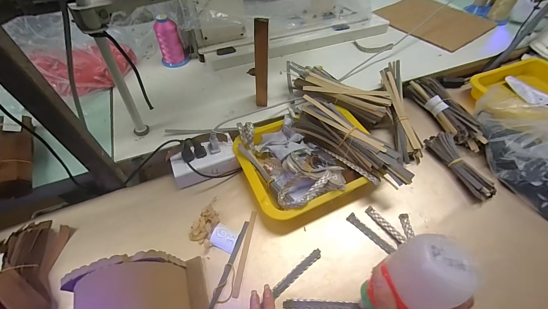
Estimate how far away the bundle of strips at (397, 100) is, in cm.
54.4
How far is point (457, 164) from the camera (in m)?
0.47
